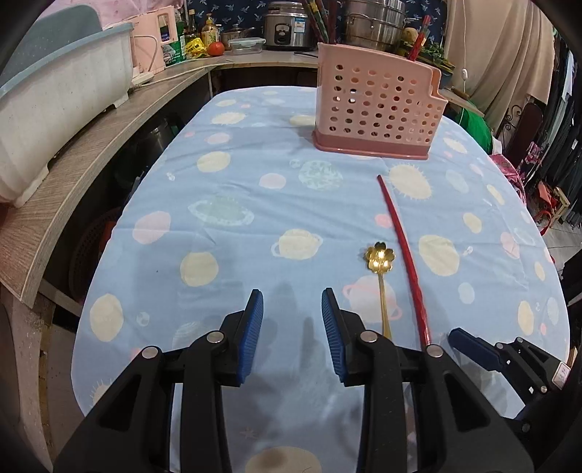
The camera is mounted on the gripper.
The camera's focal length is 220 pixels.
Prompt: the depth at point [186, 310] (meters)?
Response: 0.157

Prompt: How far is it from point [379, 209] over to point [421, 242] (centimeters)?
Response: 5.8

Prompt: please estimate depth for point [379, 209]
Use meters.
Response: 0.226

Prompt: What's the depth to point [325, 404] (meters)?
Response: 0.120

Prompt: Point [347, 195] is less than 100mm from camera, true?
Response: no

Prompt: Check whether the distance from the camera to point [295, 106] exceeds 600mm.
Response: no

